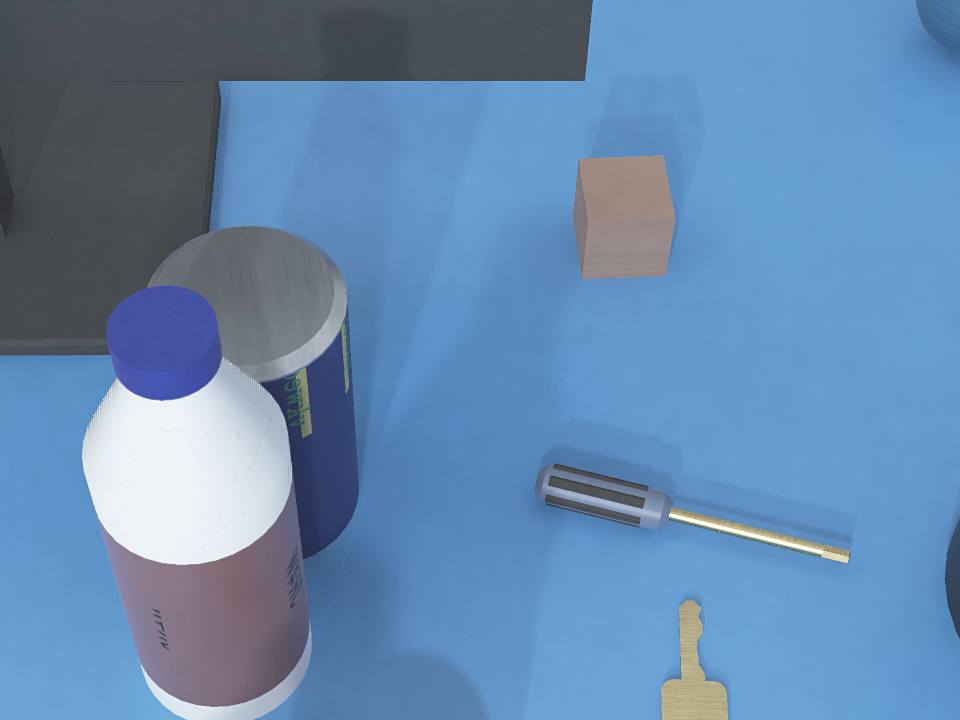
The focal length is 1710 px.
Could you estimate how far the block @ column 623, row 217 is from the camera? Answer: 0.692m.
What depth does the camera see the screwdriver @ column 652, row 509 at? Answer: 0.634m.
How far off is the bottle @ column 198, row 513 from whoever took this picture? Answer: 0.489m.
